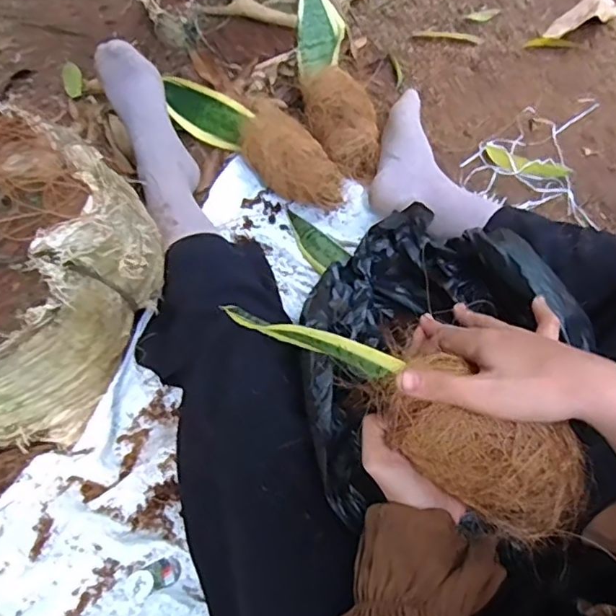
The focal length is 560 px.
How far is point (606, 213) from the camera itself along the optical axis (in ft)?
2.469

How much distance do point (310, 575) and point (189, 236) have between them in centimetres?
44.7

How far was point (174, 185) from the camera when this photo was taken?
0.781m

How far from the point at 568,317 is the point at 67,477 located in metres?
0.565

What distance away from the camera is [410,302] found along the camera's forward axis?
0.703 m

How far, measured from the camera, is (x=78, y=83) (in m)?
1.032

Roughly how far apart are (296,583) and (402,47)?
34.47 inches

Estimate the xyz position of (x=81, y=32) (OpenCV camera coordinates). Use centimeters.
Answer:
(-39.9, -48.9, 112.3)

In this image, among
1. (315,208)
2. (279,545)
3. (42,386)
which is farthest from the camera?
(315,208)

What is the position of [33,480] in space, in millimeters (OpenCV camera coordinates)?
(-299, 193, 646)

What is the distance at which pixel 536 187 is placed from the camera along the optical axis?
2.595ft

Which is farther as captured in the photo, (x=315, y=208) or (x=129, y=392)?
(x=315, y=208)

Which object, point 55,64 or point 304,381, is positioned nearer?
point 304,381

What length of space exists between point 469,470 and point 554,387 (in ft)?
0.257

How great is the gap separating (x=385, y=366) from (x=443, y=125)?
609 mm

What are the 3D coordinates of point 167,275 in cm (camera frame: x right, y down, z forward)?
(-16.3, -3.5, 70.1)

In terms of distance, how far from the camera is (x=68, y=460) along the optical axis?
0.646 m

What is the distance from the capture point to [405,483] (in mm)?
387

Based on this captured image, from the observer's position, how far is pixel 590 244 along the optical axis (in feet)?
2.024

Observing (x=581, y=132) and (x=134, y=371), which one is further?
(x=581, y=132)

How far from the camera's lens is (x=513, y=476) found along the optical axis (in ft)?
1.121

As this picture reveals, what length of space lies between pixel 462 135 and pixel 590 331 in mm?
439

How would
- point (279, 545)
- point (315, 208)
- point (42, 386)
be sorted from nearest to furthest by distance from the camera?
point (279, 545) < point (42, 386) < point (315, 208)
